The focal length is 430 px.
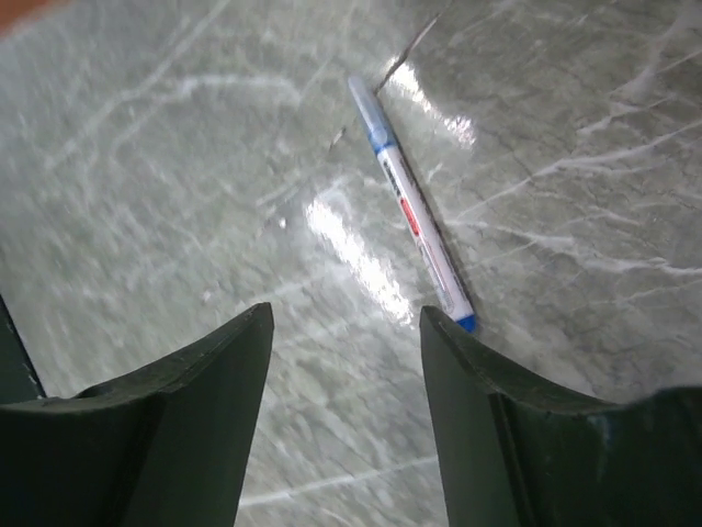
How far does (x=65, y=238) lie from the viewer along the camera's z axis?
1.102 feet

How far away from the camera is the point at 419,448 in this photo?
8.06 inches

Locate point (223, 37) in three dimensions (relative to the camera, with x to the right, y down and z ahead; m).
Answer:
(-0.085, -0.140, 0.268)

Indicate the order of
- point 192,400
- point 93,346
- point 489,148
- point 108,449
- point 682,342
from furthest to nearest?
point 93,346 > point 489,148 > point 682,342 > point 192,400 > point 108,449

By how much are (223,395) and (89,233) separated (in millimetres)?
287

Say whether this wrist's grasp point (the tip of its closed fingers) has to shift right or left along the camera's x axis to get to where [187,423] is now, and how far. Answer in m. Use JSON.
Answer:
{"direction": "left", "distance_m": 0.026}

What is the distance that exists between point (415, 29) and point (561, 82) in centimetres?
7.6

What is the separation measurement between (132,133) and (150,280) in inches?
4.19

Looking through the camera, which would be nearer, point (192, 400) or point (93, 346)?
point (192, 400)

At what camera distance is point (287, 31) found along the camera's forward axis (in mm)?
246

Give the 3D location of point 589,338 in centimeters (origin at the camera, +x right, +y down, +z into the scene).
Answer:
(9.4, 3.2, 17.5)

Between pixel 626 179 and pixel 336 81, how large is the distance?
0.15m

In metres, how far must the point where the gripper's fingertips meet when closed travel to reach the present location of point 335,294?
0.08

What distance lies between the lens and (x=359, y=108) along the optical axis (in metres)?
0.22

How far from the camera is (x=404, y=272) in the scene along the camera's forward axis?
21.1cm

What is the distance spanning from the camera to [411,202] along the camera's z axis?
198 mm

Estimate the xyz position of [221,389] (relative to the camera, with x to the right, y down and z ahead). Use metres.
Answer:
(-0.031, 0.029, 0.098)

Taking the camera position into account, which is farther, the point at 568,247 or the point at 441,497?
the point at 441,497

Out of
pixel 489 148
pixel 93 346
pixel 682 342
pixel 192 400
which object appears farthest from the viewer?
pixel 93 346

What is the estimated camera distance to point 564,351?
7.04 inches

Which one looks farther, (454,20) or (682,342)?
(454,20)

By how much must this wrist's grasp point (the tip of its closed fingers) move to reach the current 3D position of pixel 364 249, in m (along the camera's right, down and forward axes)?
(0.008, -0.024, 0.071)

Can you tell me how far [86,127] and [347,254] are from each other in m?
0.25

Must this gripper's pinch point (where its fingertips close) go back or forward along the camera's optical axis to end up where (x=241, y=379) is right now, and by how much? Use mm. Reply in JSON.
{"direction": "back", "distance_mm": 36}

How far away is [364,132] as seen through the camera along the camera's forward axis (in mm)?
213

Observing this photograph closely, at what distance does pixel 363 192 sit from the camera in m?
0.22
